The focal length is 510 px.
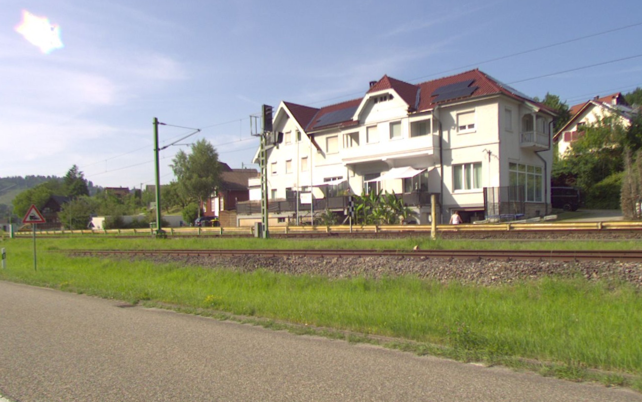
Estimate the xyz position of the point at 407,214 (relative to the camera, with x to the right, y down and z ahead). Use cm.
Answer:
(615, 91, 3580)

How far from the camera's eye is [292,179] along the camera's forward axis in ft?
161

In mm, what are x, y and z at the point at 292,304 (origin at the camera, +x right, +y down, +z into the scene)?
(-550, 1965, 9817)

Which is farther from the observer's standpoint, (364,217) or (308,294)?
(364,217)

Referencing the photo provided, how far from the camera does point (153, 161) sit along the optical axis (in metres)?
32.8

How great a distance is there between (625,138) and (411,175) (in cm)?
2232

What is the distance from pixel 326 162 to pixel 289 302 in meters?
36.0

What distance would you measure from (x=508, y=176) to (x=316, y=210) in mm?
15296

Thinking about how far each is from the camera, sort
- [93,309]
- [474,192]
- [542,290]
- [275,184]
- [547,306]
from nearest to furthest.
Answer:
[547,306]
[542,290]
[93,309]
[474,192]
[275,184]

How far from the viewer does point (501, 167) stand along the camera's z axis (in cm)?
3448

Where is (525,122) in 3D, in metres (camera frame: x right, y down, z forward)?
(15.56, -5.78, 38.52)

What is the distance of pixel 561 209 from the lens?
41.4 m

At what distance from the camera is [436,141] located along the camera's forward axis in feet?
122

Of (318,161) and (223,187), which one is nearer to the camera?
(318,161)

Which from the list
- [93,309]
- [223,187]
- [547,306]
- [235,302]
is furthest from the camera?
[223,187]

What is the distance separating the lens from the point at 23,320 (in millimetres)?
9746

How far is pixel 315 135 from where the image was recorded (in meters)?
46.5

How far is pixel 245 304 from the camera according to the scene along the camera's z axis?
1010cm

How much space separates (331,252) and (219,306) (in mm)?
7101

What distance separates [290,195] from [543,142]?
69.2 ft

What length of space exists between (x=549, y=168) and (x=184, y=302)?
37.1 m

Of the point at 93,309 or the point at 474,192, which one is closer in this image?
the point at 93,309

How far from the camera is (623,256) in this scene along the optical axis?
1120 centimetres
